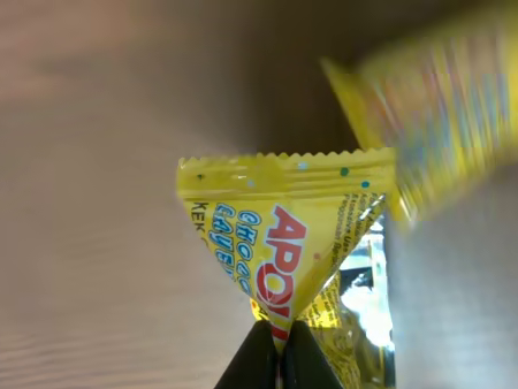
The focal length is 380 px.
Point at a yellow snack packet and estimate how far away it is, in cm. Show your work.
Pixel: (283, 208)
Edges: (285, 154), (292, 320)
Size in pixels = sqrt((292 - 285)**2 + (320 - 154)**2) = 166 px
Real size ~ 3.6 cm
Depth = focal length * real size / size in pixels = 380 * 3.6 / 166 = 8.2 cm
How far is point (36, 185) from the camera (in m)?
0.168
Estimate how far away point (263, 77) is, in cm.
13.6
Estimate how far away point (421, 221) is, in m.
0.141
